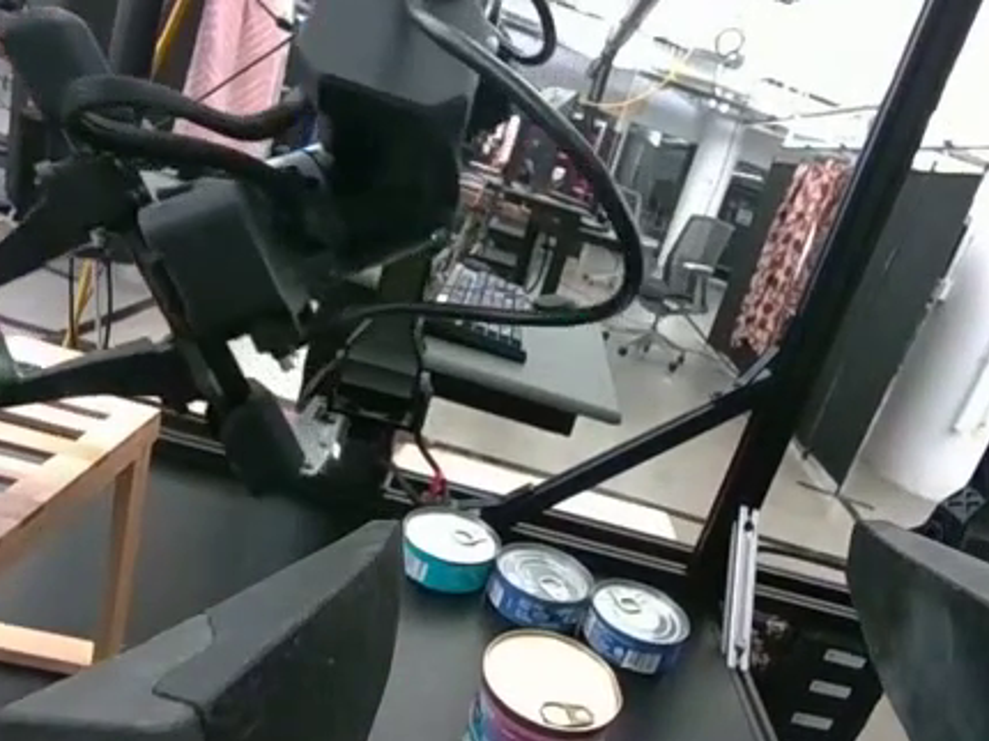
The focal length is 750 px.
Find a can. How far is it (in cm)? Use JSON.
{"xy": [539, 590], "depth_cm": 60.7}
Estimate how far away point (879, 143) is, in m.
0.61
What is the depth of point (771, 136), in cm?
523.4
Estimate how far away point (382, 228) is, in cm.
31.1
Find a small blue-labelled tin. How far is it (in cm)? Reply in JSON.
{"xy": [451, 544], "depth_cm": 63.3}
